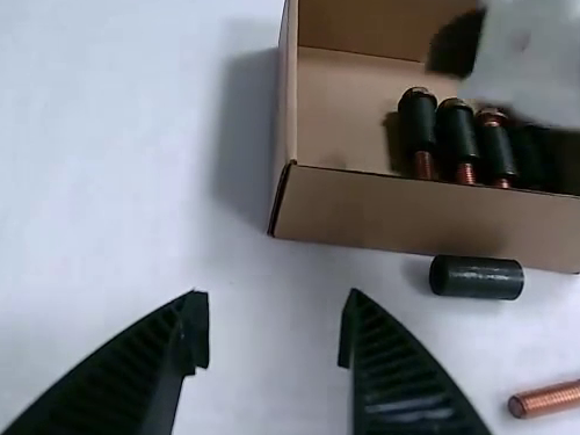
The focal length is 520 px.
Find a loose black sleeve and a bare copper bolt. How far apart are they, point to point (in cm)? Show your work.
Loose black sleeve: pixel (476, 277), depth ≈ 22.7 cm
Bare copper bolt: pixel (559, 397), depth ≈ 20.8 cm
Difference across the image ≈ 5.1 cm
Depth difference = 22.7 - 20.8 = 1.9 cm
Total distance = sqrt(difference across the image^2 + depth difference^2) = sqrt(5.1^2 + 1.9^2) = 5.4 cm
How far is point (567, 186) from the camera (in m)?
0.268
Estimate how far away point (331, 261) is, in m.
0.246
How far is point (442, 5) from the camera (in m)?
0.322
